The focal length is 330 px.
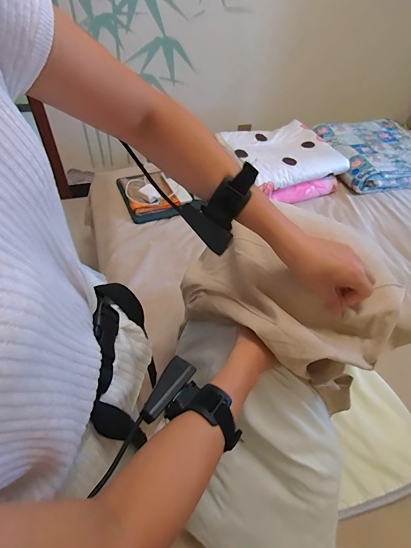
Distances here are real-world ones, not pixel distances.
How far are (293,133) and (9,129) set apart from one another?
1.288m

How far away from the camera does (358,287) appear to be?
1.254 ft

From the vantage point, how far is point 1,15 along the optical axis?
203 mm

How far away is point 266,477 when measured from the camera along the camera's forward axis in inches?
19.93

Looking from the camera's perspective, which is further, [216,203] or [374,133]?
[374,133]

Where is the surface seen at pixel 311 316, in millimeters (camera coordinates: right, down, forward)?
(141, 55, 442)

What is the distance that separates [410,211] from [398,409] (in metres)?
0.809

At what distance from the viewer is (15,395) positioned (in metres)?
0.183

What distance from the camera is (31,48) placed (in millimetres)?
225

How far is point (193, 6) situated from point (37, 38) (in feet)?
5.378

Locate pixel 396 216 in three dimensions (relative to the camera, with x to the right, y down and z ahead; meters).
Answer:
(0.708, -0.215, 1.204)

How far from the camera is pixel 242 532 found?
50.6 cm

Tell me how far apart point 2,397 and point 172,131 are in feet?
0.925

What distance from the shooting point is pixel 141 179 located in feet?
3.920

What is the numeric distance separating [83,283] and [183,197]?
896 mm

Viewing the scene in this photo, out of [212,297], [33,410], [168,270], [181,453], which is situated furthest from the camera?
[168,270]

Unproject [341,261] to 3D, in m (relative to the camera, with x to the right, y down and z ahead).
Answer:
(0.156, -0.015, 0.378)

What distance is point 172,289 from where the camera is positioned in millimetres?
957

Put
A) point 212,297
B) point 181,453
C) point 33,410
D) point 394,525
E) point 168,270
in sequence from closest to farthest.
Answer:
point 33,410
point 181,453
point 212,297
point 394,525
point 168,270

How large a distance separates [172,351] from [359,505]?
1.643ft

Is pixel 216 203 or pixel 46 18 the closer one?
pixel 46 18

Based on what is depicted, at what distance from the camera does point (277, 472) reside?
0.500 m

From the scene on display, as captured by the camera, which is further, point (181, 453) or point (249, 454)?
point (249, 454)
